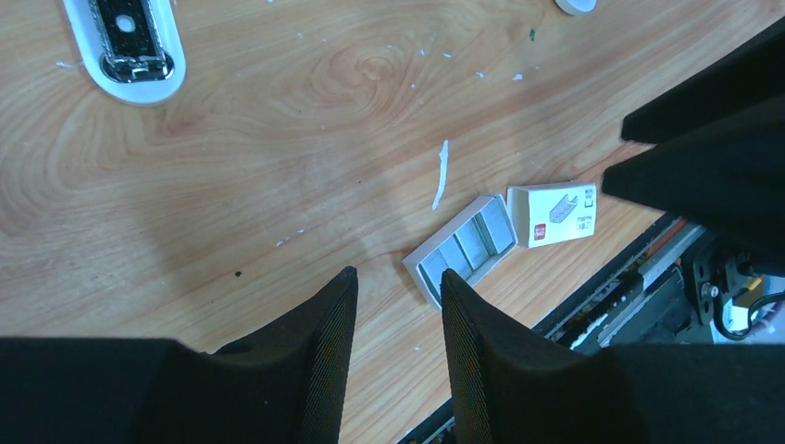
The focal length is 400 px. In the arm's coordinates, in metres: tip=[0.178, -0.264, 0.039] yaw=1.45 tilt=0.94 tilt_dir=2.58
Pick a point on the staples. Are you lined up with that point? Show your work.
Staples: pixel (466, 248)
Where the gripper would land, going straight down: (361, 263)
Error right in the image ≈ 0.052 m
Error up in the image ≈ 0.006 m
Image right, in the arm's axes = (cos(yaw), sin(yaw)) = (cos(1.45), sin(1.45)) = (0.121, 0.993)
Image up, in the arm's axes = (-sin(yaw), cos(yaw)) = (-0.993, 0.121)
Move = error right * image right + error up * image up = 0.052 * (0.121, 0.993) + 0.006 * (-0.993, 0.121) = (0.000, 0.052) m
Goal = tip + move = (0.178, -0.264) + (0.000, 0.052) = (0.178, -0.212) m
Distance to move = sqrt(0.000^2 + 0.052^2) = 0.052 m
Lined up (within 0.02 m)? 0.052 >= 0.02, so no
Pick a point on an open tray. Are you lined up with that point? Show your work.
Open tray: pixel (416, 268)
Where the gripper would land, going straight down: (361, 263)
Error right in the image ≈ 0.022 m
Error up in the image ≈ -0.001 m
Image right, in the arm's axes = (cos(yaw), sin(yaw)) = (cos(1.45), sin(1.45)) = (0.121, 0.993)
Image up, in the arm's axes = (-sin(yaw), cos(yaw)) = (-0.993, 0.121)
Move = error right * image right + error up * image up = 0.022 * (0.121, 0.993) + (-0.001) * (-0.993, 0.121) = (0.004, 0.022) m
Goal = tip + move = (0.178, -0.264) + (0.004, 0.022) = (0.182, -0.242) m
Distance to move = sqrt(0.004^2 + 0.022^2) = 0.022 m
Lined up (within 0.02 m)? 0.022 >= 0.02, so no
